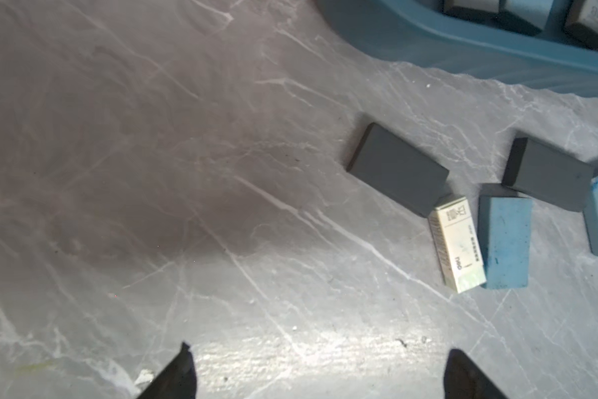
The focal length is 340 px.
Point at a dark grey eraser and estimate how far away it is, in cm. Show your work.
Location: (544, 173)
Opposite edges: (508, 157), (589, 192)
Apparent size = sqrt((589 - 508)^2 + (192 - 157)^2) = 88 px
Physical size: about 4.8 cm
Distance from the camera = focal length * physical size / apparent size = 340 * 4.8 / 88 = 18.5 cm
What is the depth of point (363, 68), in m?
0.162
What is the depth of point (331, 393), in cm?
16.5
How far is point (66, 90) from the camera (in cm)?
13.7
